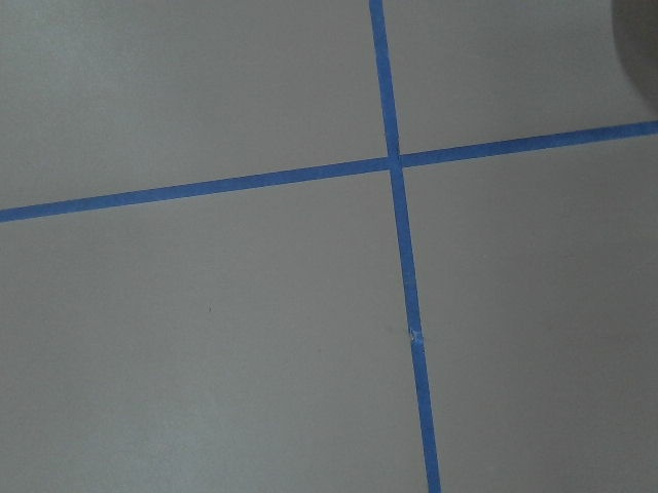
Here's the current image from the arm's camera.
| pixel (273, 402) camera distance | 15.0 in |
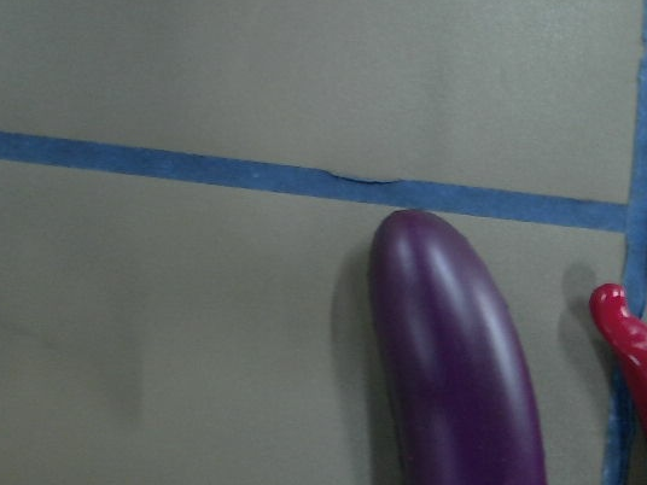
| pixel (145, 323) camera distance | 7.6 in |
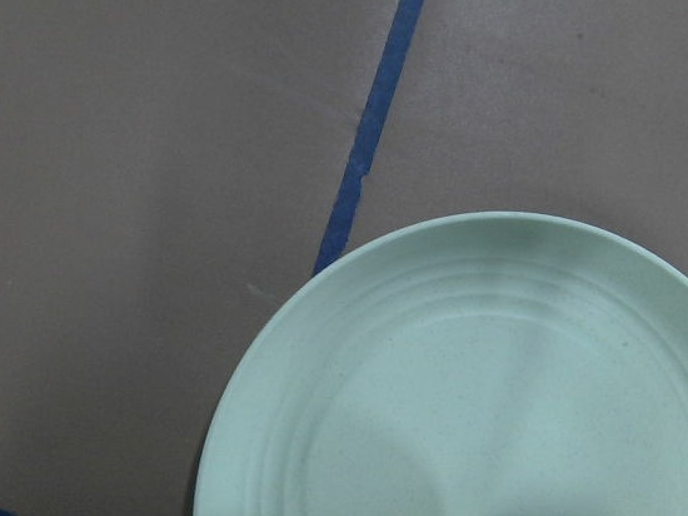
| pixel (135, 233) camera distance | 9.5 in |
